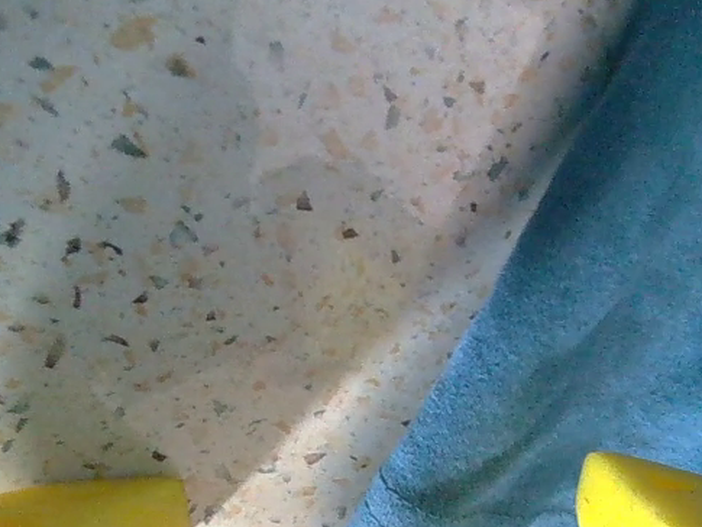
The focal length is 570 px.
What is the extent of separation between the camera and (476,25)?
73 millimetres

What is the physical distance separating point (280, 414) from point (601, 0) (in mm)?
76

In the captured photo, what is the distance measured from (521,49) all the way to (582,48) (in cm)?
1.1

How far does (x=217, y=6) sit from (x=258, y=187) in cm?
2.1

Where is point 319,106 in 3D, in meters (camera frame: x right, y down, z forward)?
(-0.004, -0.019, 0.070)

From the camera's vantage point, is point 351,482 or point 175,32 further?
point 351,482

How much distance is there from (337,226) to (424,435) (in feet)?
0.131

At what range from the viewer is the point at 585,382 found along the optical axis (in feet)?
0.331

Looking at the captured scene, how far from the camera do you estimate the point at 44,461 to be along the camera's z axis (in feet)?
0.244

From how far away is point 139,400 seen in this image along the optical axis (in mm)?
76

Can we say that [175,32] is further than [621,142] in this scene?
No

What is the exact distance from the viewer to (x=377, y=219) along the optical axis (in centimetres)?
7.9

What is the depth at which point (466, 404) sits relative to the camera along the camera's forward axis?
0.091 meters

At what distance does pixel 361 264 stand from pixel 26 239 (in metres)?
0.041

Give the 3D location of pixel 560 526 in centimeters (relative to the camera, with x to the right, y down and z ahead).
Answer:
(4.8, 6.0, 12.5)

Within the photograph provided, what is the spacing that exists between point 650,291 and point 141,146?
0.089 metres

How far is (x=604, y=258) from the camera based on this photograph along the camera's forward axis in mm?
89

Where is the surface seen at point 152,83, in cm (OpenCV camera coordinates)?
(-2.2, -2.0, 6.2)

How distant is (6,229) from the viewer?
62 mm

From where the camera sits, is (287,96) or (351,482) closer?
(287,96)

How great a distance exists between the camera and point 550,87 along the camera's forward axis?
0.081m
